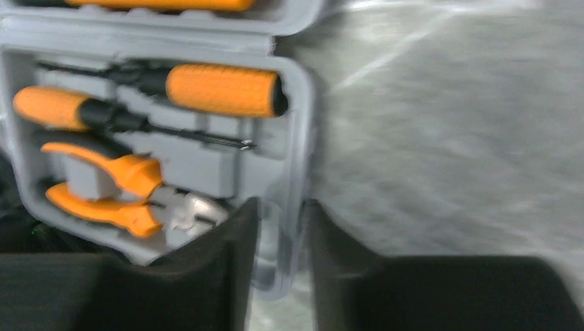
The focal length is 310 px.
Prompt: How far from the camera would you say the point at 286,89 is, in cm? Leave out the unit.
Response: 13.0

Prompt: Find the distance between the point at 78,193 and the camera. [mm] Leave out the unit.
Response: 193

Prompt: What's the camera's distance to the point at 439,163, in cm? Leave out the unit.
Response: 13.3

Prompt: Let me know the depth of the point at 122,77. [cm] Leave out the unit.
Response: 15.6

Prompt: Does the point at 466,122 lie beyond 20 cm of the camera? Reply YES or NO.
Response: NO

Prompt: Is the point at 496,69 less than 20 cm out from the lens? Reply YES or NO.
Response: YES

